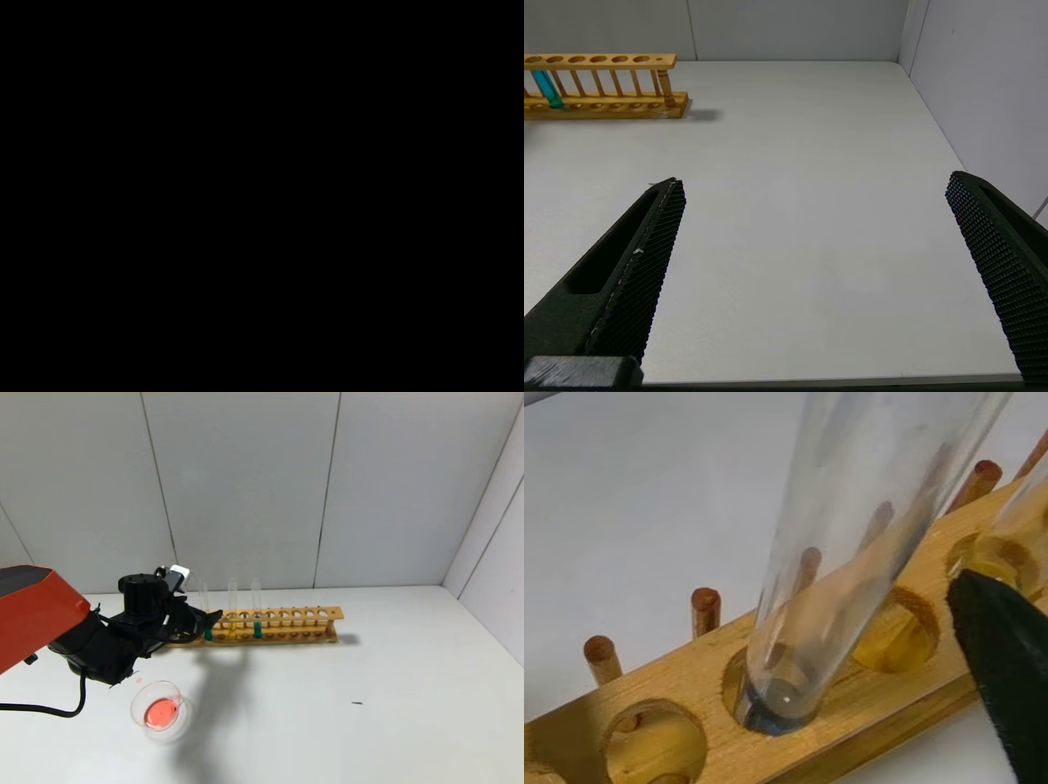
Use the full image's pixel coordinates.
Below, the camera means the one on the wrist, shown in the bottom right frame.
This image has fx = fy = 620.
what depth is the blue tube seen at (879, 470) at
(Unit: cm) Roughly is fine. 7
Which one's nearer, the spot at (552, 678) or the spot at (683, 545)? spot at (552, 678)
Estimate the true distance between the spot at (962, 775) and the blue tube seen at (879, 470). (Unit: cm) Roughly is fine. 18
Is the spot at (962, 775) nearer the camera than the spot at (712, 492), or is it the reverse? spot at (962, 775)
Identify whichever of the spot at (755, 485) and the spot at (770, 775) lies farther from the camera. spot at (755, 485)
